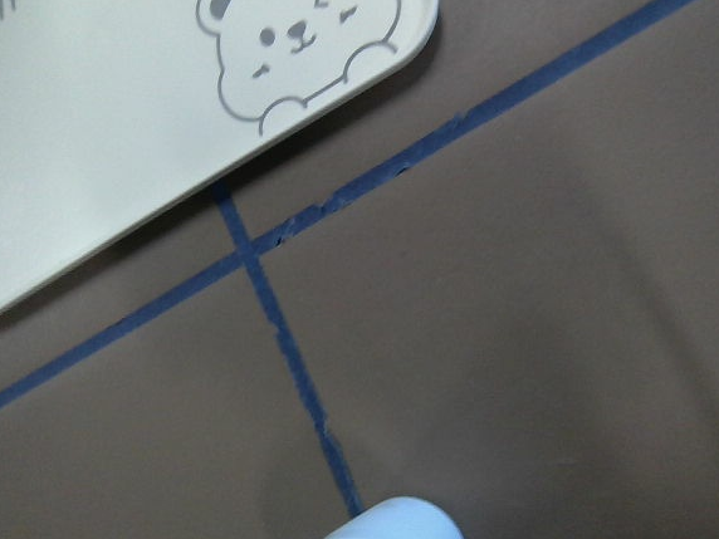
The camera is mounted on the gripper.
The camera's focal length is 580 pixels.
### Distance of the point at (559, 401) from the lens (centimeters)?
27.0

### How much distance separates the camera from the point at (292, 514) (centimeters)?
30.9

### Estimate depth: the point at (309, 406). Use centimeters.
30.9

